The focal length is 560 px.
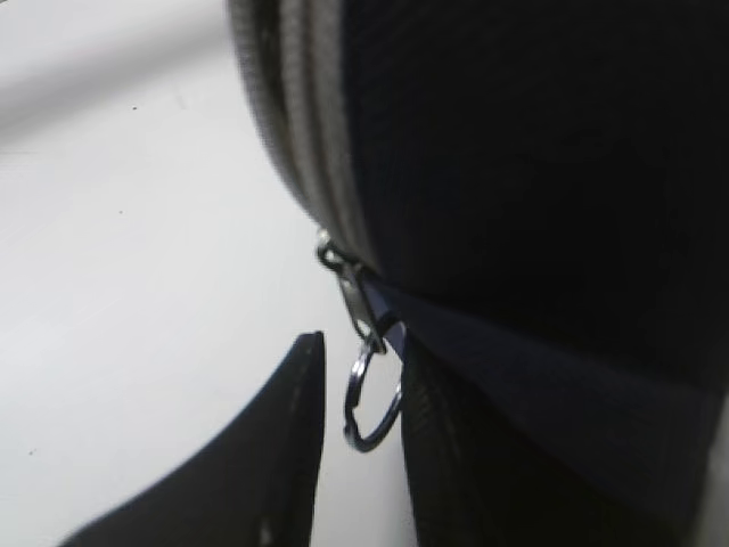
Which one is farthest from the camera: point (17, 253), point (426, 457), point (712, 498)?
point (17, 253)

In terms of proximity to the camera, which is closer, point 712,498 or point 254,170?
point 712,498

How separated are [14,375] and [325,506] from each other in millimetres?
143

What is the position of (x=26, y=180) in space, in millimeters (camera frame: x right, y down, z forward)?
(-192, -41, 318)

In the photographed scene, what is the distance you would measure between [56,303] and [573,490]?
0.242 meters

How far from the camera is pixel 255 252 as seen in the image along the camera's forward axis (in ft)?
0.795

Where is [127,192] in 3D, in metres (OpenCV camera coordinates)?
(-0.124, -0.032, 0.291)

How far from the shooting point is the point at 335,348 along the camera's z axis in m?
0.201

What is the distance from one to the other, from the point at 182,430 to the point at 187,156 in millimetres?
160

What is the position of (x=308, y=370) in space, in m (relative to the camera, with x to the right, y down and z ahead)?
(-0.010, 0.021, 0.098)

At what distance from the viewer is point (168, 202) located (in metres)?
0.278

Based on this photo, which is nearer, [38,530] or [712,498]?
[712,498]

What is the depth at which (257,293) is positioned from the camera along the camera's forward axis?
0.226 m

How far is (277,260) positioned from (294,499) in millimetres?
166

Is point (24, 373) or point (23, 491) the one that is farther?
point (24, 373)

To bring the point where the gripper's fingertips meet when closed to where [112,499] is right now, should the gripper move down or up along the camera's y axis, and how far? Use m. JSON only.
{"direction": "down", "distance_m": 0.053}

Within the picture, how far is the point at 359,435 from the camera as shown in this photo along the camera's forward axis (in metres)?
0.172

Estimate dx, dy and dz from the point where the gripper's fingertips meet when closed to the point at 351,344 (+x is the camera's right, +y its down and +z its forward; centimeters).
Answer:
(-0.4, 0.7, 7.9)

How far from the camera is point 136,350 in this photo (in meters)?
0.220

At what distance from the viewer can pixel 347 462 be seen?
17.3 cm

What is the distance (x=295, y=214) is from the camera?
253 millimetres

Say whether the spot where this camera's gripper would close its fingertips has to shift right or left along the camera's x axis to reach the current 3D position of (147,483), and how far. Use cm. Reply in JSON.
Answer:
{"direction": "left", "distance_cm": 7.0}

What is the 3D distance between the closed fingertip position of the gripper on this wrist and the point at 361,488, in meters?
0.064

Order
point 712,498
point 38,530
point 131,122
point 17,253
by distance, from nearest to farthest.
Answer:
point 712,498, point 38,530, point 17,253, point 131,122

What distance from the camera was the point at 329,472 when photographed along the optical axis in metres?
0.172

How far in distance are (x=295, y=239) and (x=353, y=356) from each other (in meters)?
0.068

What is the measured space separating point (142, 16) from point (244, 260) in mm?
310
